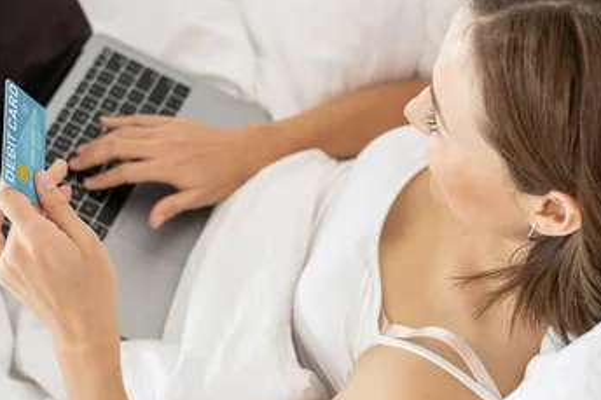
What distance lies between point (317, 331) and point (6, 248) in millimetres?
334

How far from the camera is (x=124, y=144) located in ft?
3.58

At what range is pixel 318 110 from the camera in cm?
120

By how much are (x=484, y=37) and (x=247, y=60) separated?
565 millimetres

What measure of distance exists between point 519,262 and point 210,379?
34 cm

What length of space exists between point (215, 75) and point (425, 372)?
575 mm

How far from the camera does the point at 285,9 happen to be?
1.23 metres

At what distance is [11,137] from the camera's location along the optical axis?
2.48 ft

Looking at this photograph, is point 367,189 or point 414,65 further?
point 414,65

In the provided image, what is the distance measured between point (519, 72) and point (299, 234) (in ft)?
1.31

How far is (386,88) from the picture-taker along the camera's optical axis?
1228 millimetres

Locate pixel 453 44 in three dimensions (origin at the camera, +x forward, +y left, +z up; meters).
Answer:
(0.78, -0.13, 0.13)

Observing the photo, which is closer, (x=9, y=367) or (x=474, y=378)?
(x=474, y=378)

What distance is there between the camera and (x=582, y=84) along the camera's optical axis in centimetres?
68

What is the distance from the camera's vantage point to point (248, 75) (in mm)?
1254

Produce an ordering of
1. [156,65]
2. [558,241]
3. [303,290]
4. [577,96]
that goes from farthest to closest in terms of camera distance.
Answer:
1. [156,65]
2. [303,290]
3. [558,241]
4. [577,96]

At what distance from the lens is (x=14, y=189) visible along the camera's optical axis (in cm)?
77

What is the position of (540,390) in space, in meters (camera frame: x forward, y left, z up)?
(0.69, -0.18, -0.14)

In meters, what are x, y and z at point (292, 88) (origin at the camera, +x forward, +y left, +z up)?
(1.27, 0.01, 0.15)

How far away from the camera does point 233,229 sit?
106cm

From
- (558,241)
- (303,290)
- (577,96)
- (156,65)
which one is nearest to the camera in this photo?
(577,96)

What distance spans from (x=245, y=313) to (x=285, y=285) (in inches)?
2.1
